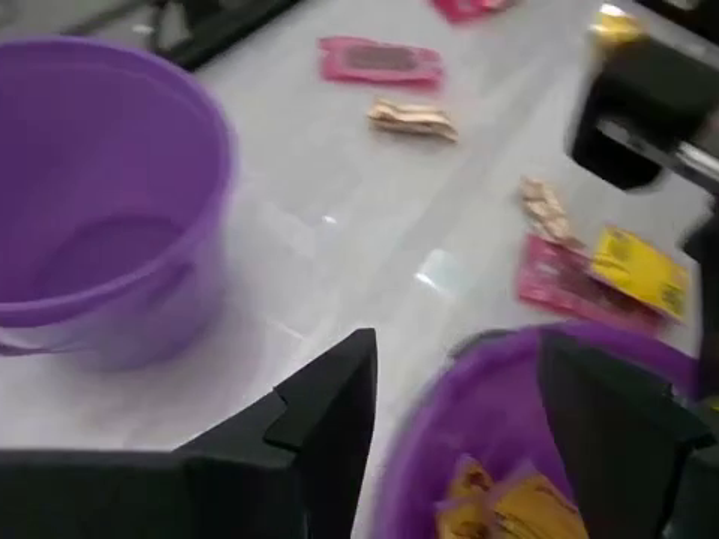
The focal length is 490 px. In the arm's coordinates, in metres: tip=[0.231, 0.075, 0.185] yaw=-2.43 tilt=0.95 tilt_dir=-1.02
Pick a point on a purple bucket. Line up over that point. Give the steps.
Purple bucket: pixel (83, 136)
Where the gripper would land: (407, 428)
Gap right in the image ≈ -0.170 m
Gap up in the image ≈ 0.161 m
Image right, in the arm's axes = (cos(yaw), sin(yaw)) = (cos(-2.43), sin(-2.43)) = (-0.757, -0.653)
Image up, in the arm's axes = (-sin(yaw), cos(yaw)) = (0.653, -0.757)
Move = gap right × image right + gap up × image up = -0.170 × (-0.757, -0.653) + 0.161 × (0.653, -0.757) = (0.234, -0.011) m
New position = tip + move = (0.231, 0.075) + (0.234, -0.011) = (0.465, 0.064) m
Length of the move = √(0.234² + (-0.011)²) = 0.234 m
Already lined up (within 0.02 m)? 0.234 ≥ 0.02, so no
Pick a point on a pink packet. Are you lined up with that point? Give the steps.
Pink packet: pixel (358, 60)
Where the gripper would land: (407, 428)
Gap right in the image ≈ -0.026 m
Gap up in the image ≈ 0.355 m
Image right, in the arm's axes = (cos(yaw), sin(yaw)) = (cos(-2.43), sin(-2.43)) = (-0.757, -0.653)
Image up, in the arm's axes = (-sin(yaw), cos(yaw)) = (0.653, -0.757)
Move = gap right × image right + gap up × image up = -0.026 × (-0.757, -0.653) + 0.355 × (0.653, -0.757) = (0.251, -0.252) m
New position = tip + move = (0.231, 0.075) + (0.251, -0.252) = (0.482, -0.177) m
Length of the move = √(0.251² + (-0.252)²) = 0.356 m
Lined up (within 0.02 m)? 0.356 ≥ 0.02, so no
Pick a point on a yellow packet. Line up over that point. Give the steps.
Yellow packet: pixel (631, 267)
Where the gripper would land: (407, 428)
Gap right in the image ≈ 0.195 m
Gap up in the image ≈ 0.165 m
Image right, in the arm's axes = (cos(yaw), sin(yaw)) = (cos(-2.43), sin(-2.43)) = (-0.757, -0.653)
Image up, in the arm's axes = (-sin(yaw), cos(yaw)) = (0.653, -0.757)
Move = gap right × image right + gap up × image up = 0.195 × (-0.757, -0.653) + 0.165 × (0.653, -0.757) = (-0.040, -0.252) m
New position = tip + move = (0.231, 0.075) + (-0.040, -0.252) = (0.191, -0.177) m
Length of the move = √((-0.040)² + (-0.252)²) = 0.255 m
Already lined up (within 0.02 m)? 0.255 ≥ 0.02, so no
